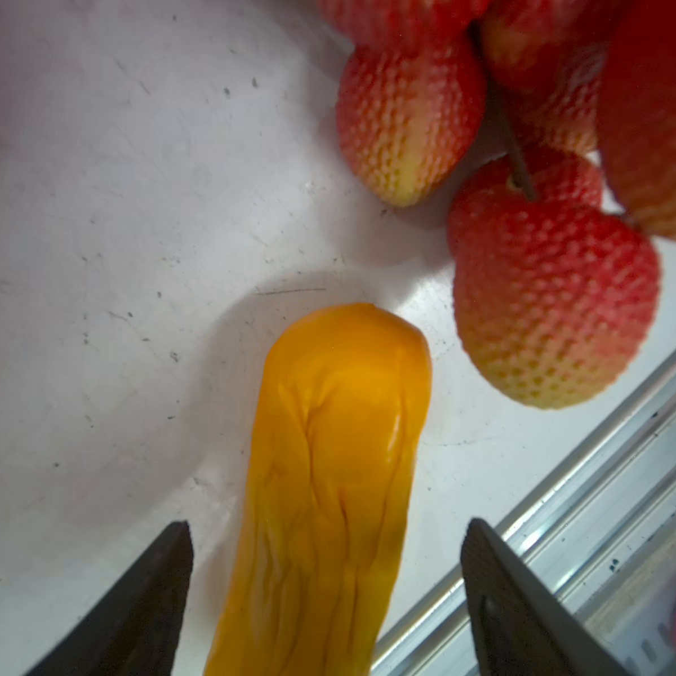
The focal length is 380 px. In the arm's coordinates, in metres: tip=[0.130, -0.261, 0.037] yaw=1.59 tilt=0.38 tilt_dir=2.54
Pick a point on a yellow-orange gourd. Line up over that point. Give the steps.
Yellow-orange gourd: pixel (337, 457)
Going straight down, the gripper lands at: (316, 550)
Offset right in the image ≈ 0.004 m
Offset up in the image ≈ 0.027 m
Image right, in the arm's axes = (cos(yaw), sin(yaw)) = (cos(1.59), sin(1.59)) = (-0.019, 1.000)
Image up, in the arm's axes = (-sin(yaw), cos(yaw)) = (-1.000, -0.019)
Move = offset right × image right + offset up × image up = 0.004 × (-0.019, 1.000) + 0.027 × (-1.000, -0.019) = (-0.027, 0.003) m
Goal = tip + move = (0.130, -0.261) + (-0.027, 0.003) = (0.103, -0.258) m
Length of the move = √((-0.027)² + 0.003²) = 0.027 m
Lined up to begin with (within 0.02 m)? 0.027 ≥ 0.02, so no
